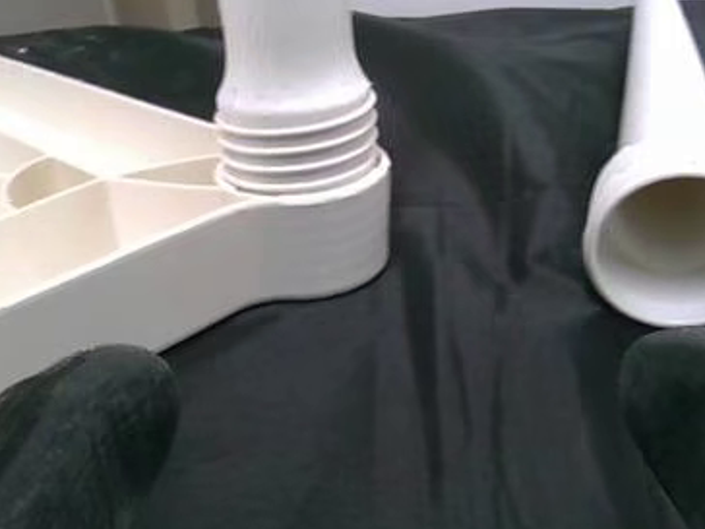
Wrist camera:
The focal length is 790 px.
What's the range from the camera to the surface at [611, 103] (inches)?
12.2 inches

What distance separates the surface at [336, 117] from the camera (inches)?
7.7 inches

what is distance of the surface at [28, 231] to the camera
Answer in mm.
211 millimeters

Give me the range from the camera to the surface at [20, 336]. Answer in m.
0.161 meters

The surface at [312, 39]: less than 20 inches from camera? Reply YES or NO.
YES

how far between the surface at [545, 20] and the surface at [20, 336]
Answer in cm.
36.2 centimeters

